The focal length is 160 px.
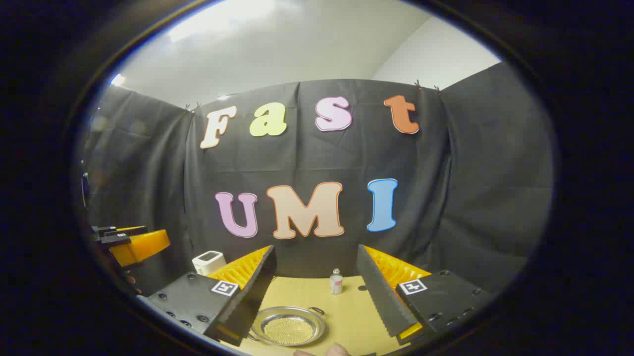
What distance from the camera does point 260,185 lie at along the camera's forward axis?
0.778 metres

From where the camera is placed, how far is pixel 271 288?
0.674 m

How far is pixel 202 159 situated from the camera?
31.54 inches

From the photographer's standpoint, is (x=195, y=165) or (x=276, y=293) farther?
(x=195, y=165)

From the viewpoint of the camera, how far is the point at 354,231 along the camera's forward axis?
757mm

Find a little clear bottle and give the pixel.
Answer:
(336, 282)

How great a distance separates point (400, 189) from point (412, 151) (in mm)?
243

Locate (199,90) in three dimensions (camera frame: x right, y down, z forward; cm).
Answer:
(-152.5, -134.4, 128.4)

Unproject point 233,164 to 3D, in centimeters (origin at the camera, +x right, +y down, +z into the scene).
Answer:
(-46.3, -10.6, 78.8)

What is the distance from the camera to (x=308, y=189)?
0.766 m

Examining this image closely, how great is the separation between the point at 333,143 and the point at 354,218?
17.28 inches

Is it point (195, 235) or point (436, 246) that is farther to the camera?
point (195, 235)

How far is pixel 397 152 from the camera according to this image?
2.408 ft

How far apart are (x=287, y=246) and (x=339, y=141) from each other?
2.234ft

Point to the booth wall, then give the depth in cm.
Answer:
(307, 158), 76.7 cm

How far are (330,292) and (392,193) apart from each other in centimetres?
67.7

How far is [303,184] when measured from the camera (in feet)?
2.518

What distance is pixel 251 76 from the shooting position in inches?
53.91

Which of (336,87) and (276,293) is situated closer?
(276,293)
